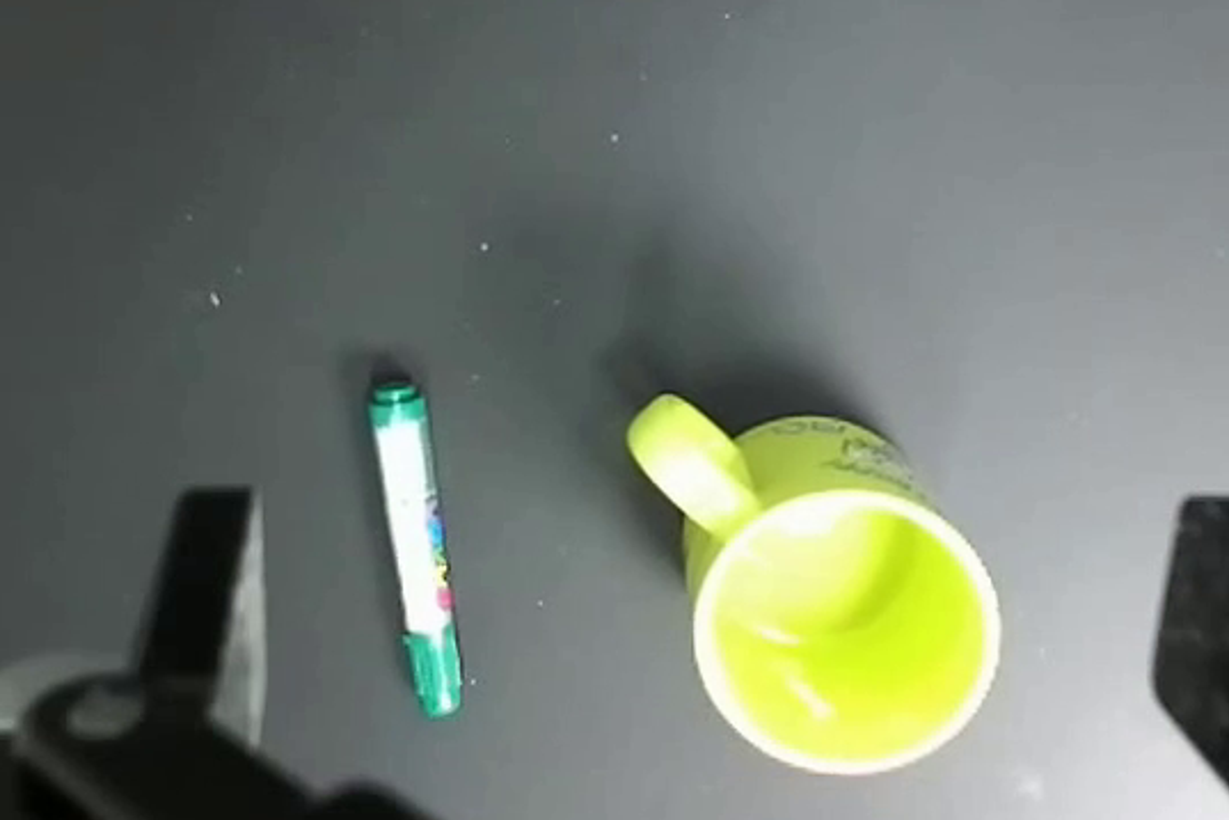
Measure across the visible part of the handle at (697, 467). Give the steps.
Physical size ≈ 4.4 cm
Edge pixels: (640, 410), (742, 512)
Apparent size = √((742 - 640)² + (512 - 410)²) = 144 px
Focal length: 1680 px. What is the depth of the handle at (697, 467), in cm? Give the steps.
Distance = focal length · physical size / apparent size = 1680 · 4.4 / 144 = 51.3 cm
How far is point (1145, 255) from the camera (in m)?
0.54
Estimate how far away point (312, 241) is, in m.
0.57
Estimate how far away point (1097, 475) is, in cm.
55.7
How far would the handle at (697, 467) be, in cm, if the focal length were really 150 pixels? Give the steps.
Distance = focal length · physical size / apparent size = 150 · 4.4 / 144 = 4.6 cm
